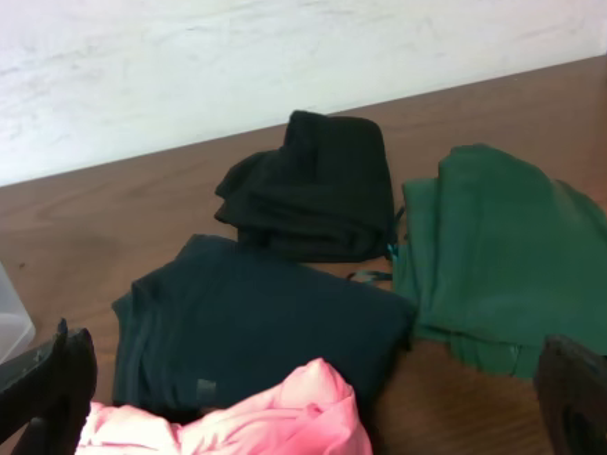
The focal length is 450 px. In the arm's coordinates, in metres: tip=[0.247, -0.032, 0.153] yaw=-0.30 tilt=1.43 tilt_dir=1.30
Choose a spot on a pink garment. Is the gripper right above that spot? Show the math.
Pink garment: at (295, 419)
Going straight down, the gripper lands: below the picture
Offset right in the picture ≈ -0.032 m
Offset up in the picture ≈ 0.059 m
Picture right, in the arm's axes = (cos(yaw), sin(yaw)) = (cos(-0.30), sin(-0.30)) = (0.955, -0.296)
Picture up, in the arm's axes = (-sin(yaw), cos(yaw)) = (0.296, 0.955)
Move = offset right × picture right + offset up × picture up = -0.032 × (0.955, -0.296) + 0.059 × (0.296, 0.955) = (-0.013, 0.066) m
New position = tip + move = (0.247, -0.032) + (-0.013, 0.066) = (0.234, 0.034) m
Length of the move = √((-0.013)² + 0.066²) = 0.067 m
Lined up (within 0.02 m)? 0.067 ≥ 0.02, so no
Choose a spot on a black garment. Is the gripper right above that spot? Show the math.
Black garment: at (307, 191)
Going straight down, the gripper lands: below the picture
Offset right in the picture ≈ -0.027 m
Offset up in the picture ≈ 0.245 m
Picture right, in the arm's axes = (cos(yaw), sin(yaw)) = (cos(-0.30), sin(-0.30)) = (0.955, -0.296)
Picture up, in the arm's axes = (-sin(yaw), cos(yaw)) = (0.296, 0.955)
Move = offset right × picture right + offset up × picture up = -0.027 × (0.955, -0.296) + 0.245 × (0.296, 0.955) = (0.047, 0.242) m
New position = tip + move = (0.247, -0.032) + (0.047, 0.242) = (0.294, 0.210) m
Length of the move = √(0.047² + 0.242²) = 0.247 m
Lined up (within 0.02 m)? 0.247 ≥ 0.02, so no
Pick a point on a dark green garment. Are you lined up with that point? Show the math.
Dark green garment: at (509, 273)
Going straight down, the gripper lands: below the picture
Offset right in the picture ≈ 0.093 m
Offset up in the picture ≈ 0.139 m
Picture right, in the arm's axes = (cos(yaw), sin(yaw)) = (cos(-0.30), sin(-0.30)) = (0.955, -0.296)
Picture up, in the arm's axes = (-sin(yaw), cos(yaw)) = (0.296, 0.955)
Move = offset right × picture right + offset up × picture up = 0.093 × (0.955, -0.296) + 0.139 × (0.296, 0.955) = (0.130, 0.105) m
New position = tip + move = (0.247, -0.032) + (0.130, 0.105) = (0.377, 0.073) m
Length of the move = √(0.130² + 0.105²) = 0.167 m
Lined up (within 0.02 m)? 0.167 ≥ 0.02, so no
